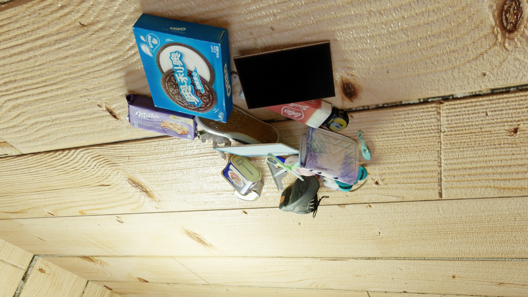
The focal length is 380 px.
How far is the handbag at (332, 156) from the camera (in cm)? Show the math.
Edge pixels: (299, 145), (359, 164)
Real size ≈ 16.8 cm
Apparent size = sqrt((359 - 299)^2 + (164 - 145)^2) = 63 px
Distance = focal length * real size / apparent size = 380 * 16.8 / 63 = 101.3 cm
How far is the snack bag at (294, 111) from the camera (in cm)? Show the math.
Edge pixels: (264, 107), (317, 128)
Real size ≈ 14.1 cm
Apparent size = sqrt((317 - 264)^2 + (128 - 107)^2) = 57 px
Distance = focal length * real size / apparent size = 380 * 14.1 / 57 = 94.0 cm
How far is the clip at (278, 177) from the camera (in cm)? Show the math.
Edge pixels: (267, 161), (279, 191)
Real size ≈ 10.0 cm
Apparent size = sqrt((279 - 267)^2 + (191 - 161)^2) = 32 px
Distance = focal length * real size / apparent size = 380 * 10.0 / 32 = 118.8 cm
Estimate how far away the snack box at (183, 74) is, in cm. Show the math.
Edge pixels: (142, 14), (226, 122)
Real size ≈ 31.0 cm
Apparent size = sqrt((226 - 142)^2 + (122 - 14)^2) = 137 px
Distance = focal length * real size / apparent size = 380 * 31.0 / 137 = 86.0 cm
